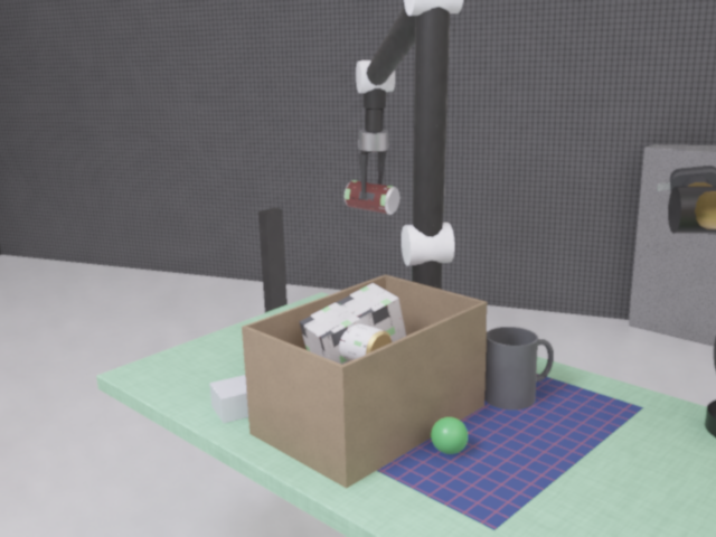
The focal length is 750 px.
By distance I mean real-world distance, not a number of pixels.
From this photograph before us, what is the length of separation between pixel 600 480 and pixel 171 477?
1.597m

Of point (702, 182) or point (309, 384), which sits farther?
point (702, 182)

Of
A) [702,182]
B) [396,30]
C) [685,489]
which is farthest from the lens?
[396,30]

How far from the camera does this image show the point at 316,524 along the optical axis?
2.042 m

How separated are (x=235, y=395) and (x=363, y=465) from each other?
24.8 cm

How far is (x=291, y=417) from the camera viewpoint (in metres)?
1.012

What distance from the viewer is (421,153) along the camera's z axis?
1.258 m

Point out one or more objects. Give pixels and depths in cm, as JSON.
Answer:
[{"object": "mug", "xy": [514, 367], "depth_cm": 113.3}, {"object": "ball", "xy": [449, 435], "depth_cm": 101.4}, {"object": "box", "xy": [348, 316], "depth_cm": 106.2}, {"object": "can", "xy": [375, 197], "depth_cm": 179.3}]

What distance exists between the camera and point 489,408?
1.159m

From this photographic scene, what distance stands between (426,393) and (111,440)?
1742mm

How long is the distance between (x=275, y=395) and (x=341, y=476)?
14.4 cm

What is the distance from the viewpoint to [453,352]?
1.079m

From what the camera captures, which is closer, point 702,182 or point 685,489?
point 685,489

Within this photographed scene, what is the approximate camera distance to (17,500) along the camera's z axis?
2154 millimetres

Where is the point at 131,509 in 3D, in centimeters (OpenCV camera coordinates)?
(-64.5, 68.6, 210.9)

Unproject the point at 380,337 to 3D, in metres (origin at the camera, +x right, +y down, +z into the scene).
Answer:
(0.031, 0.093, 1.022)

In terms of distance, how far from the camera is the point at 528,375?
1.143m

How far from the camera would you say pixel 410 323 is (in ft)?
4.032
